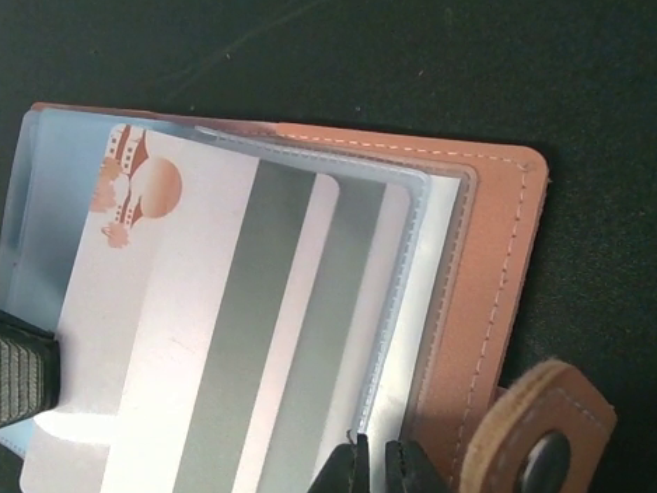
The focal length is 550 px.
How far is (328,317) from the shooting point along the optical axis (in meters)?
0.101

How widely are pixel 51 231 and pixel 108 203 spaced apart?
3.8 cm

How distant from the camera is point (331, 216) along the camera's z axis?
104 millimetres

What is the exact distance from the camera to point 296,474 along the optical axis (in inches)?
3.97

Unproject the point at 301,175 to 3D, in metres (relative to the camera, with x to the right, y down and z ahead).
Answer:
(-0.005, -0.013, 0.107)

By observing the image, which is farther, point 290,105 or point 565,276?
point 290,105

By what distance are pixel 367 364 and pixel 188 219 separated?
0.159 ft

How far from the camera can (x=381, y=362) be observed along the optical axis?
0.317 feet

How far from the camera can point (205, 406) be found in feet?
0.360

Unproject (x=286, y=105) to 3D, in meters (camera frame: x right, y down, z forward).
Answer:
(-0.009, -0.032, 0.128)

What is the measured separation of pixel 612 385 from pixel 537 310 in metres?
0.017

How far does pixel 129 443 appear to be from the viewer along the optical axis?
11.7cm

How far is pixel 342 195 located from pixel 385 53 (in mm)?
34

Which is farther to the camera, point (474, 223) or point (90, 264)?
point (90, 264)

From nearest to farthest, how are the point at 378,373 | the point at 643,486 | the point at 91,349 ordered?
the point at 643,486
the point at 378,373
the point at 91,349

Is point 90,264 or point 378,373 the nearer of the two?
point 378,373

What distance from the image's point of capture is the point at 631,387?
0.080 meters

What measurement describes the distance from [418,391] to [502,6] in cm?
7.2

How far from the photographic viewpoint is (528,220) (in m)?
0.089

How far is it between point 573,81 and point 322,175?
4.7cm

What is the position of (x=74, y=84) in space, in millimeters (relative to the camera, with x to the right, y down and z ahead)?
(-80, -51, 180)

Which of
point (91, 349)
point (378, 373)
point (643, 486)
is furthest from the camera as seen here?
point (91, 349)

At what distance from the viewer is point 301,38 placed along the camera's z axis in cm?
12.9
